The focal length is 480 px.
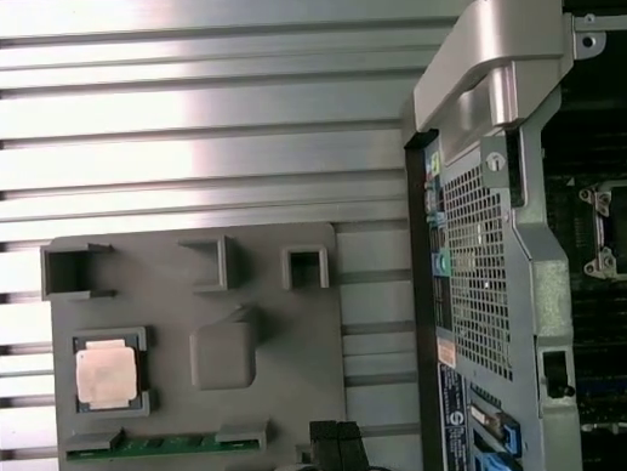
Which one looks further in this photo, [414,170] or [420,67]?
[420,67]

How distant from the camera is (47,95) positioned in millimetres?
376

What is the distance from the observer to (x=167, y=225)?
37.1 cm

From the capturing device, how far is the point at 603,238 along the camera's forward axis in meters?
0.357

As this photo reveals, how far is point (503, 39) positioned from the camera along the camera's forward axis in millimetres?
214

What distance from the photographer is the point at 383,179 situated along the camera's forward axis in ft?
1.247

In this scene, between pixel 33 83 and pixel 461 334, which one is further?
pixel 33 83

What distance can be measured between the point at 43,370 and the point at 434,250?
31.0 centimetres

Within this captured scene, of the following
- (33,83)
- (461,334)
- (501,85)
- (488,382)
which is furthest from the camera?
(33,83)

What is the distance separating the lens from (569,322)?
0.206 m

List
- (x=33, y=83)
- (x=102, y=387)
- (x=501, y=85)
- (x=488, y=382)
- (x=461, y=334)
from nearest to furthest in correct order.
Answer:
(x=501, y=85)
(x=488, y=382)
(x=461, y=334)
(x=102, y=387)
(x=33, y=83)

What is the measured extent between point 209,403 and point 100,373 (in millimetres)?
82

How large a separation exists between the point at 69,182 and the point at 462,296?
301mm

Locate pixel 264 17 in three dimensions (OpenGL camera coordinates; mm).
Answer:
(-39, 172, -385)

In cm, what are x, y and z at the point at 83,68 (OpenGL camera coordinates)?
(-18.1, 13.1, -37.8)

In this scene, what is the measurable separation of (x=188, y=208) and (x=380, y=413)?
21.7 cm

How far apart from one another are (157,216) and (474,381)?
255 millimetres

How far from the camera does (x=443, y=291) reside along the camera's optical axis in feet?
1.098

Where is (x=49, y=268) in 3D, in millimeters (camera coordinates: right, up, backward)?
(-182, -23, -325)

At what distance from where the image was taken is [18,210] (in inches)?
14.51

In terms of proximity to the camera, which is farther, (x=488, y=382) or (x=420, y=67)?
(x=420, y=67)

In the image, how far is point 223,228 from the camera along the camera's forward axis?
368 millimetres

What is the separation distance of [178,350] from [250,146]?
16.6 cm
